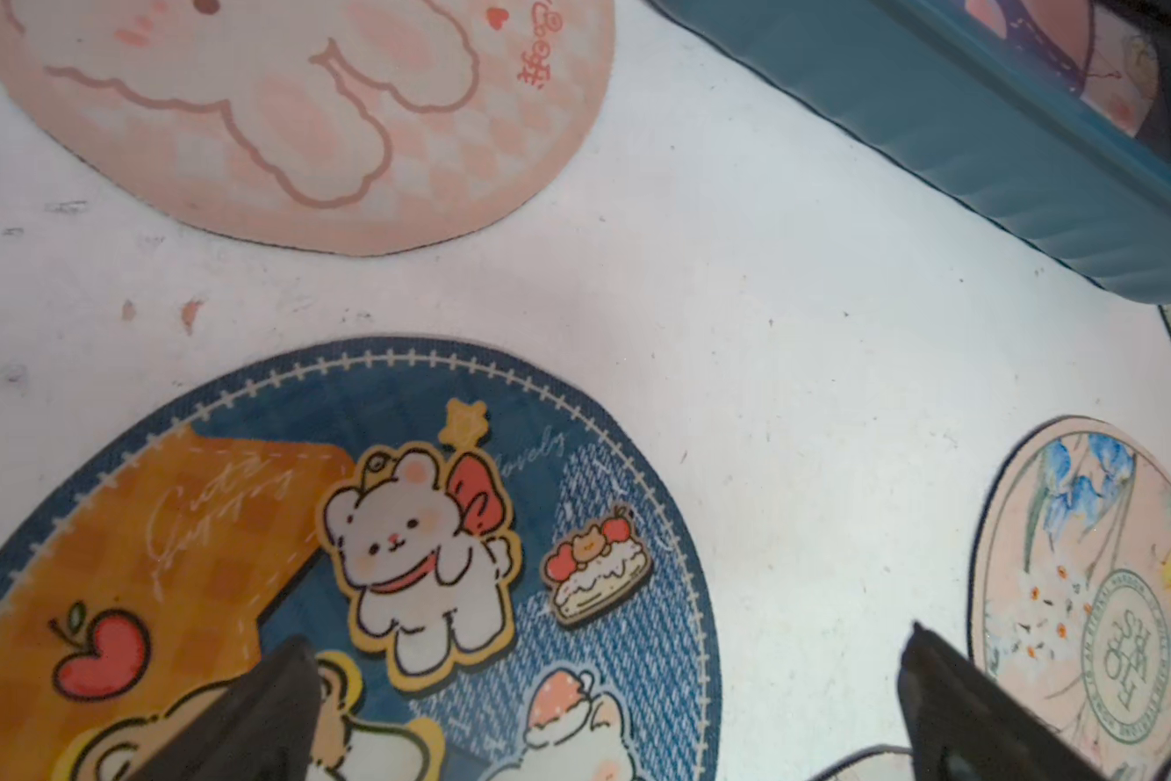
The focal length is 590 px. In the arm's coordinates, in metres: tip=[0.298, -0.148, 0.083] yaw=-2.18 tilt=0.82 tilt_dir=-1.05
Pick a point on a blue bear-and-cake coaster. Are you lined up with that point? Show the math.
Blue bear-and-cake coaster: at (395, 546)
Going straight down, the gripper lands at: (491, 602)
Offset right in the image ≈ -0.026 m
Offset up in the image ≈ 0.014 m
Image right, in the arm's axes = (cos(yaw), sin(yaw)) = (cos(-2.18), sin(-2.18)) = (-0.572, -0.820)
Image up, in the arm's axes = (-sin(yaw), cos(yaw)) = (0.820, -0.572)
Move = offset right * image right + offset up * image up = -0.026 * (-0.572, -0.820) + 0.014 * (0.820, -0.572) = (0.026, 0.013) m
Target = tip + move = (0.298, -0.148) + (0.026, 0.013) = (0.324, -0.135) m
Length of the move = sqrt(0.026^2 + 0.013^2) = 0.029 m
Lined up (within 0.02 m)? 0.029 >= 0.02, so no
